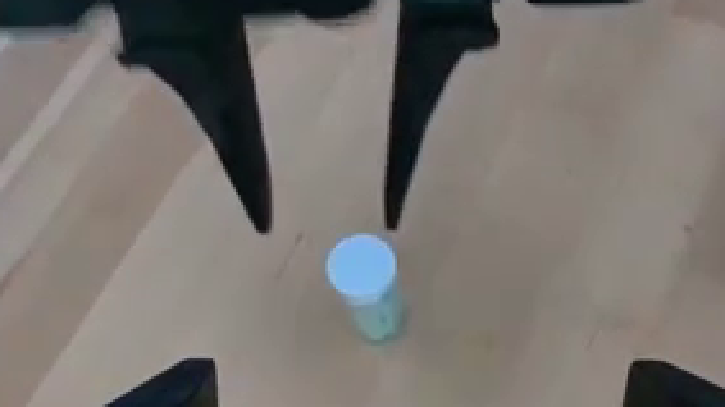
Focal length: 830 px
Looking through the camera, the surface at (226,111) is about 263 millimetres away.
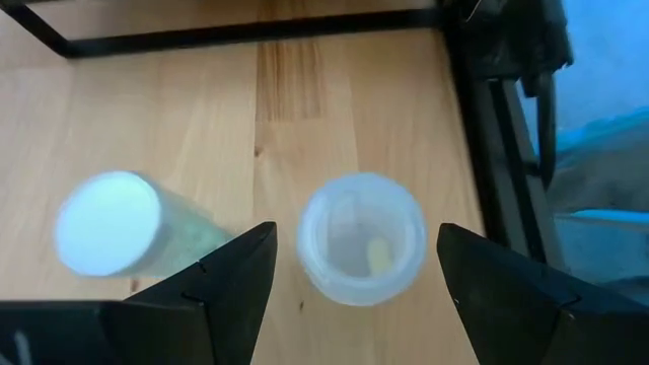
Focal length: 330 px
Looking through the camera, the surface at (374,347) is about 124 millimetres away.
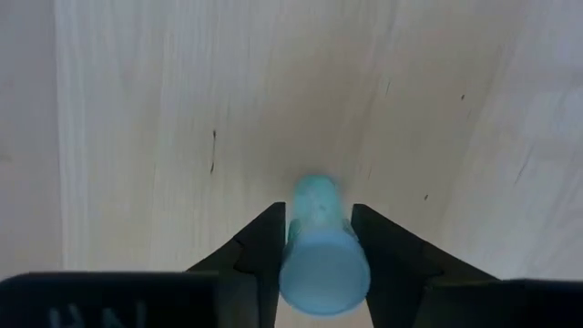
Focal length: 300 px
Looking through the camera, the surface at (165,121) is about 132 millimetres away.
